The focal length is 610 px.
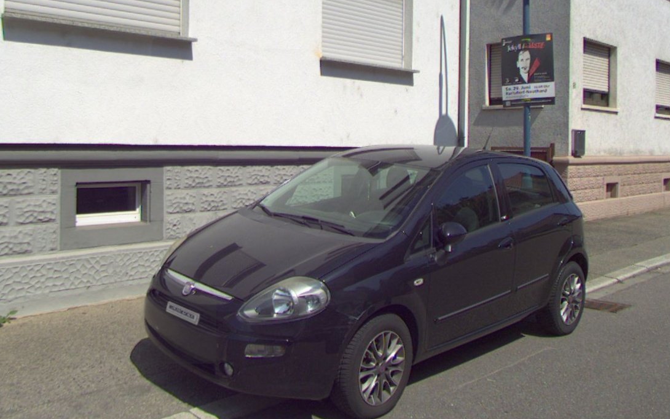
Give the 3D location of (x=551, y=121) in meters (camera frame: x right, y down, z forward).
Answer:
(4.15, -1.69, 12.50)

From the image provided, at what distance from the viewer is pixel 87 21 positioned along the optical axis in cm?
505

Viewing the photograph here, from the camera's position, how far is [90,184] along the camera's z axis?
5356 mm

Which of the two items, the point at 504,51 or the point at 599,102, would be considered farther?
the point at 599,102

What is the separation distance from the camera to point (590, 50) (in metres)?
13.0

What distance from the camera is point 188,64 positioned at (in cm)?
567

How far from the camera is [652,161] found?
1537cm

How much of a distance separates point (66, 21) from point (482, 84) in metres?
10.3

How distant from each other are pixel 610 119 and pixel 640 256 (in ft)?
16.8

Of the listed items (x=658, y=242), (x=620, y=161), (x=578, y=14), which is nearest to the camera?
(x=658, y=242)

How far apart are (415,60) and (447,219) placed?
3.88 metres

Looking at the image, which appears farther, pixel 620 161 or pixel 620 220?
pixel 620 161

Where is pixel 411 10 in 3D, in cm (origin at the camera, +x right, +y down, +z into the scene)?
(102, -257, 821)

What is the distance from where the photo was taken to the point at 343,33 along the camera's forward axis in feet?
24.3

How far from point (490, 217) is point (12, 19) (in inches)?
156

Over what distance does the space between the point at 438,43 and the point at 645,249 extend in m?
4.18

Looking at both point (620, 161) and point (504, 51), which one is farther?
point (620, 161)

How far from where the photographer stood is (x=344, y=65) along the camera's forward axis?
7.27 metres

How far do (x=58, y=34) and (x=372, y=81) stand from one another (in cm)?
403

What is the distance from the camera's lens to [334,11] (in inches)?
286

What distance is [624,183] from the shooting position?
1414 cm

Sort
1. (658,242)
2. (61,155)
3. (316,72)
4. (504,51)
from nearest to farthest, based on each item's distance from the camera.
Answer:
(61,155)
(316,72)
(504,51)
(658,242)

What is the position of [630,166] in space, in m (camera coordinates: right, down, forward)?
(6.34, -0.96, 14.29)
